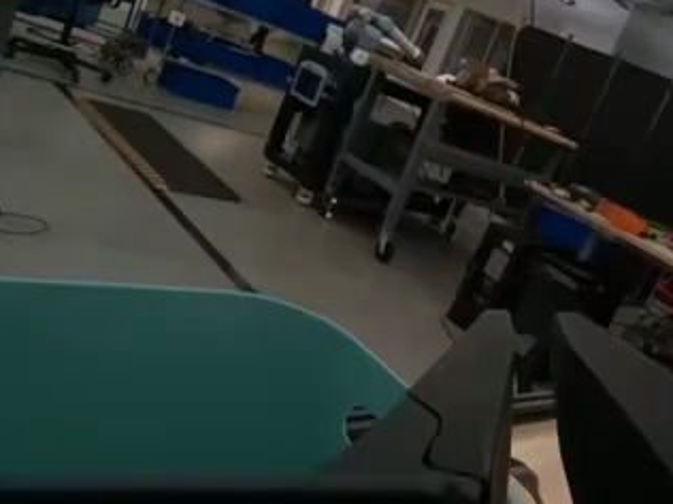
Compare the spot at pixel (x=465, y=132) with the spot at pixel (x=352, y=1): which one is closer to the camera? That would be the spot at pixel (x=465, y=132).
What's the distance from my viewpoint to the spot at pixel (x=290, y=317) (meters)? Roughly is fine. Estimated at 0.4 m.
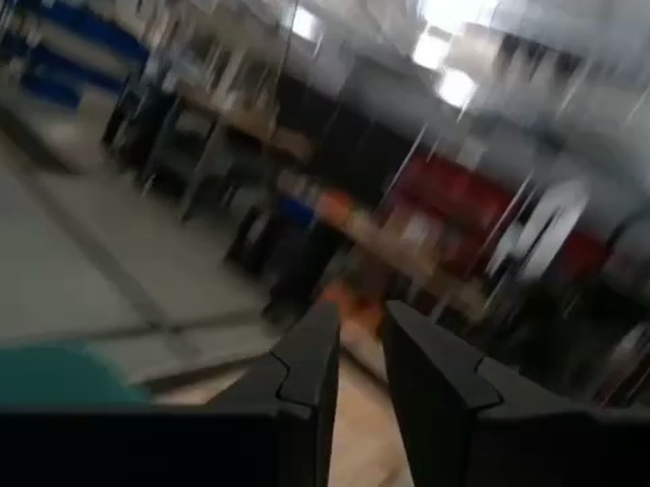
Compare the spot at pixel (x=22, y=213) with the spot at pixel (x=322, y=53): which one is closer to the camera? That would be the spot at pixel (x=22, y=213).
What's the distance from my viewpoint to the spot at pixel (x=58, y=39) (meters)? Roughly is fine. Estimated at 4.5 m.
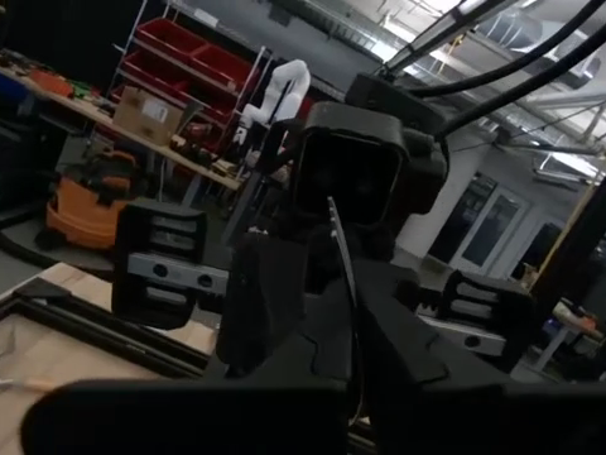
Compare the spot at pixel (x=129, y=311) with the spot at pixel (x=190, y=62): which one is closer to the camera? That would be the spot at pixel (x=129, y=311).
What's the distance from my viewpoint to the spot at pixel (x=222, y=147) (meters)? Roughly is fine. Estimated at 3.2 m.
